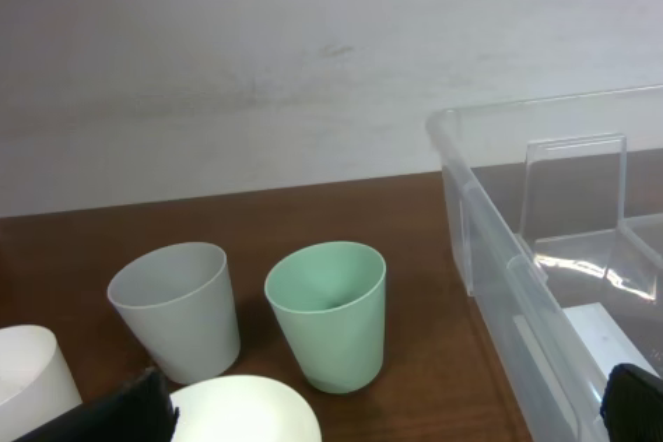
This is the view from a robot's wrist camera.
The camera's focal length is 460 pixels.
**Taking x as the pixel column, increasing rightward, which object would argmax over x return: the green cup at (325,284) or the white cup at (154,279)?**
The green cup

**After rotating the image 180 degrees, does the green cup at (325,284) appear to the left of the white cup at (154,279)?**
Yes

